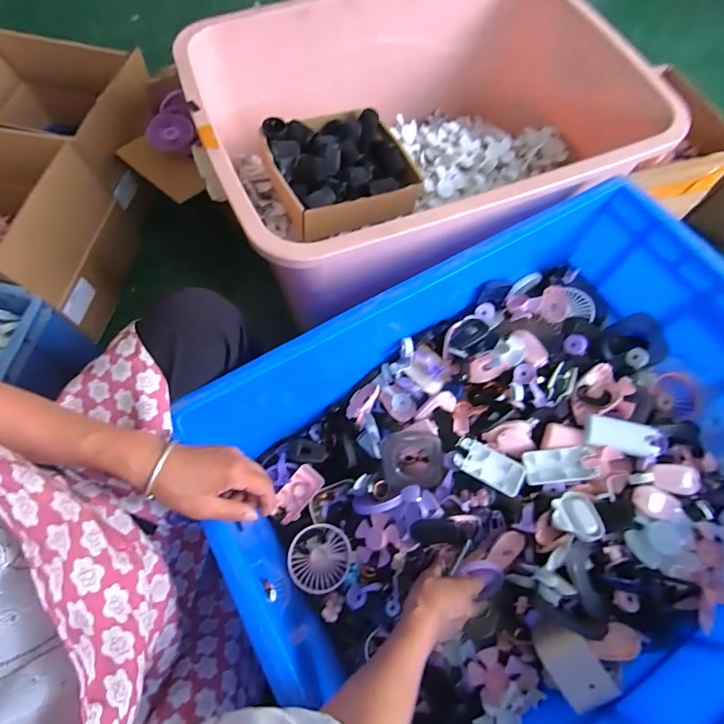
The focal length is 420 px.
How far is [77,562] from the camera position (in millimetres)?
260

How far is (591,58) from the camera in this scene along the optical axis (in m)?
0.74

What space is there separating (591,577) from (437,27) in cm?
97.1

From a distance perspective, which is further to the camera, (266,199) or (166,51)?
(166,51)

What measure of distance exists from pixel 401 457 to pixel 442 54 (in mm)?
810

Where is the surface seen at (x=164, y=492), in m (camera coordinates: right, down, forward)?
(-0.169, 0.111, 0.357)

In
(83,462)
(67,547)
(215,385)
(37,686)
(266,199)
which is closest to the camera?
(37,686)

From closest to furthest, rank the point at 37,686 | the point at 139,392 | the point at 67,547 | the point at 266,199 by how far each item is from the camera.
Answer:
the point at 37,686, the point at 67,547, the point at 139,392, the point at 266,199

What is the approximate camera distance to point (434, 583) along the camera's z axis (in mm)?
485

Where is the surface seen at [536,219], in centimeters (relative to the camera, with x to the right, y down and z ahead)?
(23.4, -19.0, 55.9)

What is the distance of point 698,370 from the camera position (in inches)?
24.27

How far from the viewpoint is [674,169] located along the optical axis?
2.664 feet

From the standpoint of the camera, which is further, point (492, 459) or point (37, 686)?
point (492, 459)

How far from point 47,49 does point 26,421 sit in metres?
0.94

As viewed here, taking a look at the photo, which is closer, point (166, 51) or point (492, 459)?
point (492, 459)

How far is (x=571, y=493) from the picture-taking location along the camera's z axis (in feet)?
1.88

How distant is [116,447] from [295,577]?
354 millimetres

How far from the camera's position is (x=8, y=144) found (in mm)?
756

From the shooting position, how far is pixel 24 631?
21.6cm

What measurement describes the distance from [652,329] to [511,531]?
0.39 m

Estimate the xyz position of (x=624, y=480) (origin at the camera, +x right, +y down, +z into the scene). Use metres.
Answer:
(0.355, 0.160, 0.566)

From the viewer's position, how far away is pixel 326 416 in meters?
0.69

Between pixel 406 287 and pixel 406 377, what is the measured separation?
0.17 m
